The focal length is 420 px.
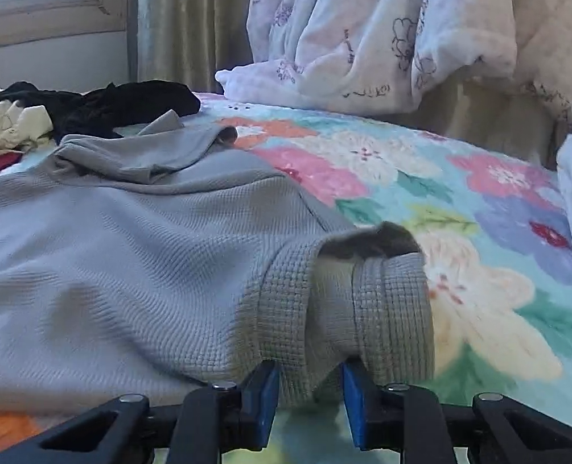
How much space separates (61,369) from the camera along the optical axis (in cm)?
14.0

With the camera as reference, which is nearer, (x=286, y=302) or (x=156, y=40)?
(x=286, y=302)

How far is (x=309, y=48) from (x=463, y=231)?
51.5 cm

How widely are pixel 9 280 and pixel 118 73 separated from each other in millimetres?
1312

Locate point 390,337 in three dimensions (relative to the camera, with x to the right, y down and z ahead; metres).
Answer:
(0.035, 0.035, 0.136)

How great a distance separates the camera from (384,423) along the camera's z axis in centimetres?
8.4

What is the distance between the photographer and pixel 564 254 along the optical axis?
30.7 cm

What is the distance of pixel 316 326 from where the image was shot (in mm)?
141

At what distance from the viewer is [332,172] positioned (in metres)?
0.414

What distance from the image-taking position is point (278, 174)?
326mm

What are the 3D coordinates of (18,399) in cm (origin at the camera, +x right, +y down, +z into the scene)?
(-10.3, 6.0, 12.9)

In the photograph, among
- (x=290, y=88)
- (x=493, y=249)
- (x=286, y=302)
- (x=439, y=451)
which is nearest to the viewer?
(x=439, y=451)

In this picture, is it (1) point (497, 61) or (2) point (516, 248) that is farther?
(1) point (497, 61)

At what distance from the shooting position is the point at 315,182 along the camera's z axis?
38.7 centimetres

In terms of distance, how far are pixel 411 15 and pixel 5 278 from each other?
28.42 inches

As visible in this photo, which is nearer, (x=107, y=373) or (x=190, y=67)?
(x=107, y=373)

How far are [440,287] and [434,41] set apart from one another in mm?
471

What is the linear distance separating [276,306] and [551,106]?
0.702 meters

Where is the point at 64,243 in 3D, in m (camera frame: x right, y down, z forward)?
(-0.131, 0.004, 0.225)

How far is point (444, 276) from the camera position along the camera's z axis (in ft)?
0.865

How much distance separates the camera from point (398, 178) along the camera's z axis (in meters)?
0.416

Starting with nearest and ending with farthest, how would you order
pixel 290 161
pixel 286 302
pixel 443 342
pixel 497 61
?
pixel 286 302 → pixel 443 342 → pixel 290 161 → pixel 497 61

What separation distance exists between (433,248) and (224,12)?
1.307 m
